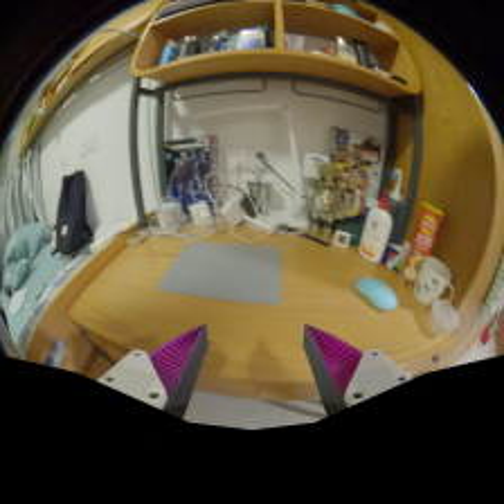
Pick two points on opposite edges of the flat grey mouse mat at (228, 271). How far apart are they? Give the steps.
True size: about 26.7 cm
Endpoints: (168, 267), (281, 276)
Apparent size = sqrt((281 - 168)^2 + (276 - 267)^2) = 113 px
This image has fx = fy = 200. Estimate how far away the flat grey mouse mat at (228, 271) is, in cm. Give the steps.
Distance = focal length * true size / apparent size = 200 * 26.7 / 113 = 47.3 cm
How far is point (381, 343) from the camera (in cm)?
26.2
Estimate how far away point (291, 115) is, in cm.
56.0
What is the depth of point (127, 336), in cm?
27.0
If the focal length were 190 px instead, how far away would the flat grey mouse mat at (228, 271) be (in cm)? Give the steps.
Distance = focal length * true size / apparent size = 190 * 26.7 / 113 = 44.9 cm
